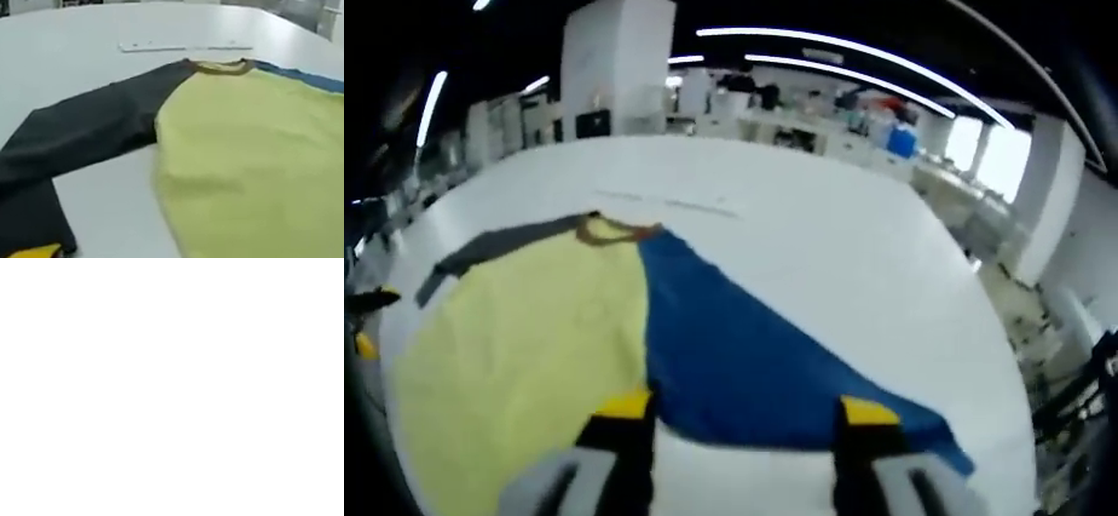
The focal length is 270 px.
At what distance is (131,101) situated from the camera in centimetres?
33.6

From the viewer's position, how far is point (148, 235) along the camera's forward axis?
0.617 feet

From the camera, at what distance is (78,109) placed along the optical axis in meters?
0.313

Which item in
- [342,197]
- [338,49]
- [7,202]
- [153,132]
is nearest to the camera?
[7,202]

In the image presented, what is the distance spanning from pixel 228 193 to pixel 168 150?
0.239 feet

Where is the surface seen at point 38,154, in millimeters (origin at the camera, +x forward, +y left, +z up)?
(242, 132, -24)

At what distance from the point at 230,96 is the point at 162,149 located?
0.155 m

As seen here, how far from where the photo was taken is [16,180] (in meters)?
0.215

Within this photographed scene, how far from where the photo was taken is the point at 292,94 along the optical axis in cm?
38.7

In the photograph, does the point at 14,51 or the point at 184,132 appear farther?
the point at 14,51

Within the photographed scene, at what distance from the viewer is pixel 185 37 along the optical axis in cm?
60.3

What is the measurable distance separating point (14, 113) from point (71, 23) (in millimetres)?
489

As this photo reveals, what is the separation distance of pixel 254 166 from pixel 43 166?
0.203 metres

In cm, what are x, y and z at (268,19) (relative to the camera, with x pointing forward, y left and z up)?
(94.8, -36.8, 43.7)

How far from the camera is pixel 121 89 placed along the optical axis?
0.364 meters

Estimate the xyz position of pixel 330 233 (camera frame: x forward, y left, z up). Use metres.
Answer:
(0.186, -0.132, -0.089)

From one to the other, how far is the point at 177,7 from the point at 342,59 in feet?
2.034

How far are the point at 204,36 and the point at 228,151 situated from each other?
0.437 metres

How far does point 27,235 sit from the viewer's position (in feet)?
0.571

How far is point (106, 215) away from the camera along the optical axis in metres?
0.200

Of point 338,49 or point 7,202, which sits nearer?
point 7,202

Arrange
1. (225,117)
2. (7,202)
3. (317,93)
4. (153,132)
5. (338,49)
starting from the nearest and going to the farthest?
1. (7,202)
2. (153,132)
3. (225,117)
4. (317,93)
5. (338,49)

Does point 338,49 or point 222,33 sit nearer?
point 222,33
